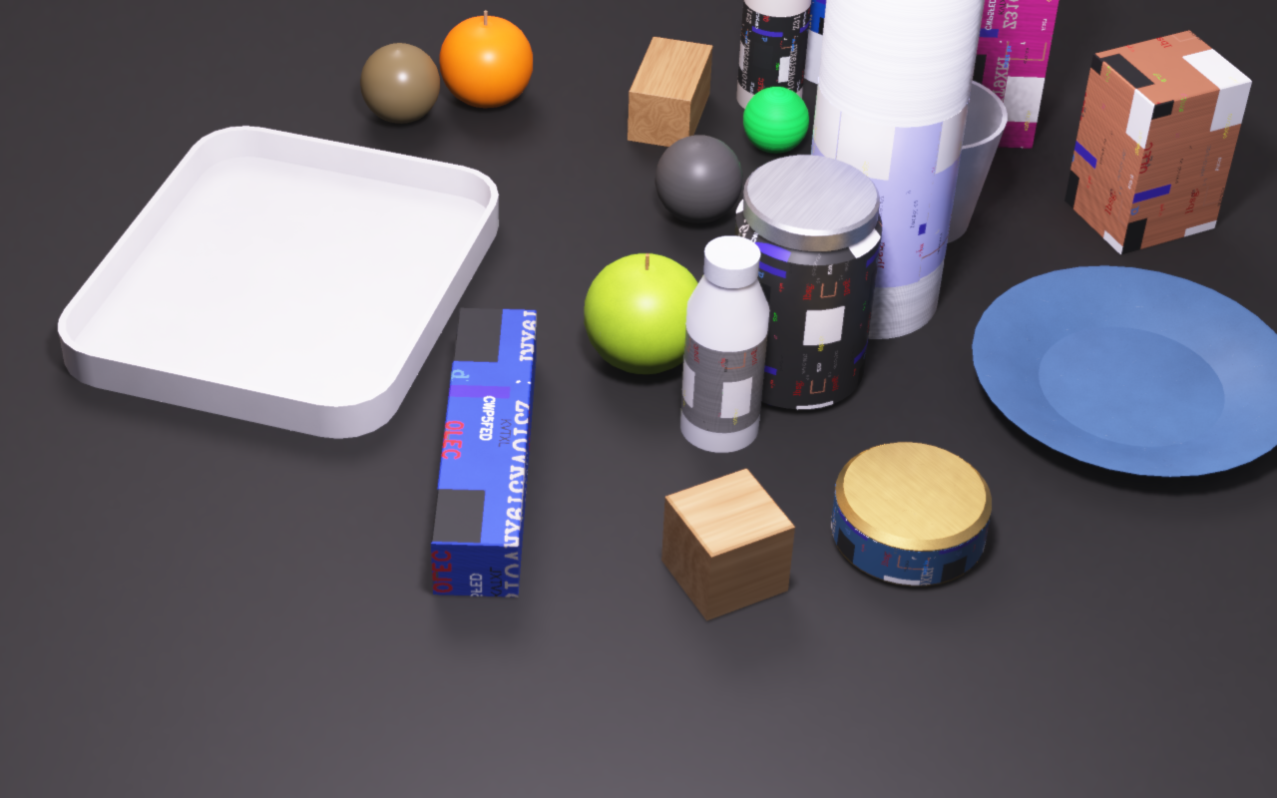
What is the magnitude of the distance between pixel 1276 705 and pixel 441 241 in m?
0.587

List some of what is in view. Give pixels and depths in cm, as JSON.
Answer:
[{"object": "can", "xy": [911, 514], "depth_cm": 116.2}, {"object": "ball", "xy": [698, 179], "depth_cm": 137.4}]

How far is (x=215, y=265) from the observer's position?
1.358 metres

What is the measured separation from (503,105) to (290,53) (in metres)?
0.166

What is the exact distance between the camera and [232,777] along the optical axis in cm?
105.7

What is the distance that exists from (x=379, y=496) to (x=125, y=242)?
26.3 centimetres

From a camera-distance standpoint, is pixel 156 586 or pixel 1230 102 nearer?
pixel 156 586

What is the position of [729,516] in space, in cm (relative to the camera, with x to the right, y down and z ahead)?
(4.8, 6.1, 113.4)

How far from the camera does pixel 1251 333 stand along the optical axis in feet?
4.327

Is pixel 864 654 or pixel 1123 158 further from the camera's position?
pixel 1123 158

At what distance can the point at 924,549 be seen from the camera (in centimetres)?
114.7

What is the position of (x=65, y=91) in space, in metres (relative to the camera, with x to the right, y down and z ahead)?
(-0.398, -0.214, 1.507)

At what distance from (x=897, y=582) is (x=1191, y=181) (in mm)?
390

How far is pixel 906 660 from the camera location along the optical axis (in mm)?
1129

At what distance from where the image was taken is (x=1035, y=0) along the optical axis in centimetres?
141.5

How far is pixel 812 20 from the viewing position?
4.978 ft

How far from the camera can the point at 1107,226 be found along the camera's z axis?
4.614 feet
